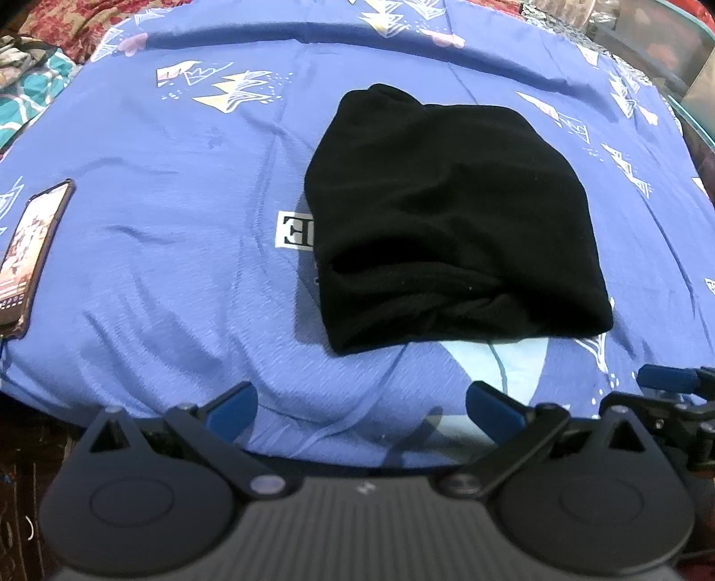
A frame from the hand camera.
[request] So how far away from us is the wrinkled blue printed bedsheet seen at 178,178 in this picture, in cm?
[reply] The wrinkled blue printed bedsheet seen at 178,178 sits about 22.8 centimetres away.
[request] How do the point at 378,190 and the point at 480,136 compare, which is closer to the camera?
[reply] Pretty sure it's the point at 378,190.
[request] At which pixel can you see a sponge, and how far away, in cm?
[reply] The camera can't see the sponge from here.
